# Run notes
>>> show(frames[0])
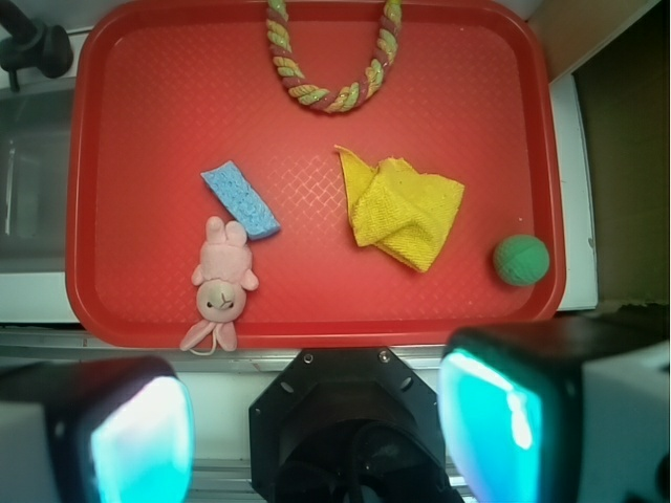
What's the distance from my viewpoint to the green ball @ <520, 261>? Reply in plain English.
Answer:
From where the picture was taken, the green ball @ <520, 261> is about 26.7 centimetres away.
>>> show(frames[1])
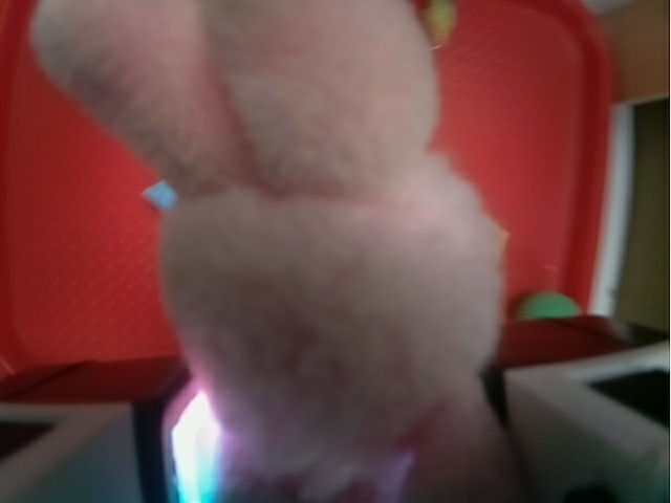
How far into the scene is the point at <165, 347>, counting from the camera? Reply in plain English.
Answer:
From where the picture was taken, the point at <165, 347> is about 20.6 centimetres away.
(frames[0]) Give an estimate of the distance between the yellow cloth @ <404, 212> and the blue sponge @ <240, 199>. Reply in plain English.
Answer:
The blue sponge @ <240, 199> lies at a distance from the yellow cloth @ <404, 212> of about 12.1 centimetres.
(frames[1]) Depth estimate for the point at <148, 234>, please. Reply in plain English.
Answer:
In camera coordinates, the point at <148, 234> has a depth of 19.7 centimetres.
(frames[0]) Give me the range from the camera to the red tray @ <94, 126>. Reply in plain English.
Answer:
The depth of the red tray @ <94, 126> is 28.2 centimetres.
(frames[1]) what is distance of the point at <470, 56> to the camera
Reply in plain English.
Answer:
The distance between the lens and the point at <470, 56> is 21.0 centimetres.
